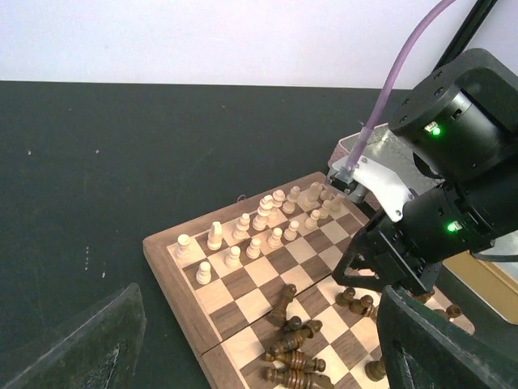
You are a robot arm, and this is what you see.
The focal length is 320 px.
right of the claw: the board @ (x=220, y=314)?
No.
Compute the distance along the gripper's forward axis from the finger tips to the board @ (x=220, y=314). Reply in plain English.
16.5 centimeters or so.
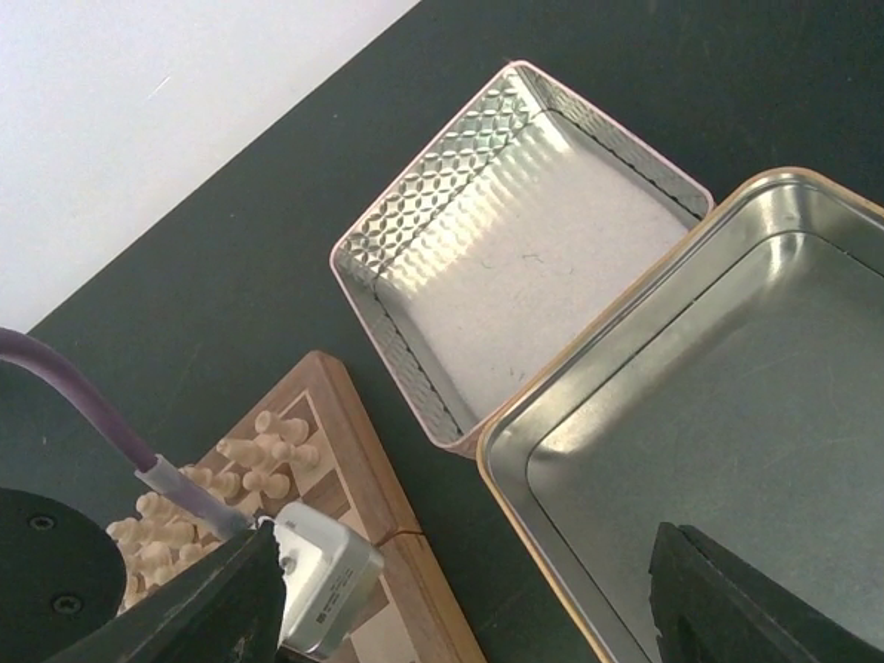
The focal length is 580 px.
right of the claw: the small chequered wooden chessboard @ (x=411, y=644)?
No.
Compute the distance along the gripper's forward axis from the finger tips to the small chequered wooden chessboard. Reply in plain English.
12.0 centimeters or so.
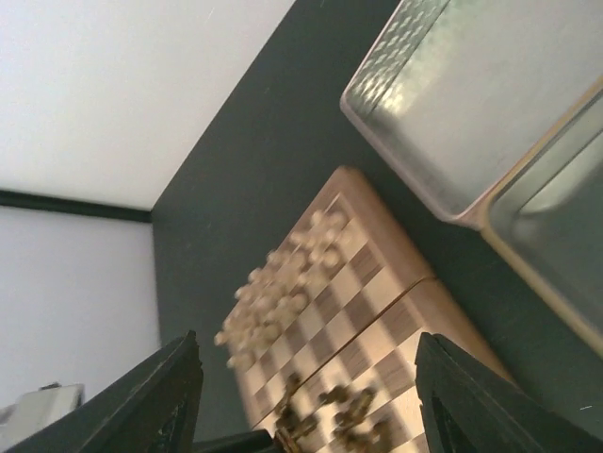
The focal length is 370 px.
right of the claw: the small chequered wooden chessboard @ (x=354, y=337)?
Yes.
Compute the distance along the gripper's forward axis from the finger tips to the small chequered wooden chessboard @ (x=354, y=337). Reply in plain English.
18.4 centimeters or so.
